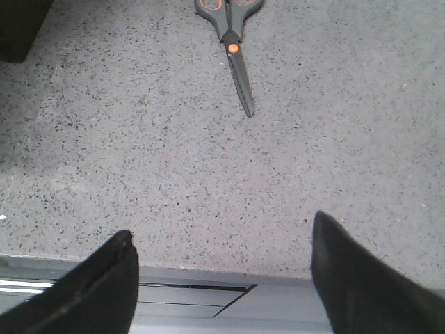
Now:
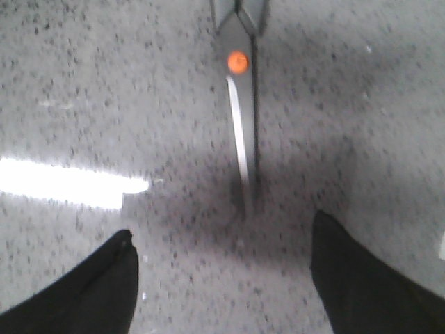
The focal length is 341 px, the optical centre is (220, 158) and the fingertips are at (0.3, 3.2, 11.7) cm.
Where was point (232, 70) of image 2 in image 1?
[230, 51]
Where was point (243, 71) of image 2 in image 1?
[237, 51]
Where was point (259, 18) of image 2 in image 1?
[241, 31]
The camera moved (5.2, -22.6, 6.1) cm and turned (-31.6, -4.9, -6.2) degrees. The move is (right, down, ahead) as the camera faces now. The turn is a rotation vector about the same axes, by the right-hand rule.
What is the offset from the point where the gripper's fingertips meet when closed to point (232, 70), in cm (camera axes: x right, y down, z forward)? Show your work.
Same point in image 1: (230, 51)
Lens distortion: small
With the camera's turn undone = (230, 51) rotated by (31.6, 4.9, 6.2) degrees = (302, -232)
Parallax in y = -232 − 70 = -302 px
Pixels from centre = -232 − 158 = -390 px
Depth = (focal length × move down − pixels from centre × move ahead) ÷ parallax = (341 × (-22.6) − (-390) × 6.1) ÷ (-302) = (-7706.6 − (-2379)) ÷ (-302) = -5327.6 ÷ (-302) = 17.6 cm
Right of the camera = (x − centre x) × depth ÷ focal length = (232 − 220) × 17.6 ÷ 341 = 0.6 cm
Down from the camera = (y − centre y) × depth ÷ focal length = (70 − 158) × 17.6 ÷ 341 = -4.5 cm
Offset = (right, down, depth) − fingertips = (0.6, -4.5, 17.6) − (0.3, 3.2, 11.7) = (0.3, -7.7, 5.9) cm
Is that point where the fingertips would close? no
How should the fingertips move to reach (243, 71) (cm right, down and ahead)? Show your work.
Same point in image 1: (237, 51)
Lens distortion: small
With the camera's turn undone = (237, 51) rotated by (31.6, 4.9, 6.2) degrees = (312, -231)
Parallax in y = -231 − 71 = -302 px
Pixels from centre = -231 − 158 = -389 px
Depth = (focal length × move down − pixels from centre × move ahead) ÷ parallax = (341 × (-22.6) − (-389) × 6.1) ÷ (-302) = (-7706.6 − (-2372.9)) ÷ (-302) = -5333.7 ÷ (-302) = 17.7 cm
Right of the camera = (x − centre x) × depth ÷ focal length = (243 − 220) × 17.7 ÷ 341 = 1.2 cm
Down from the camera = (y − centre y) × depth ÷ focal length = (71 − 158) × 17.7 ÷ 341 = -4.5 cm
Offset = (right, down, depth) − fingertips = (1.2, -4.5, 17.7) − (0.3, 3.2, 11.7) = (0.9, -7.7, 6.0) cm
Is that point where the fingertips would close? no
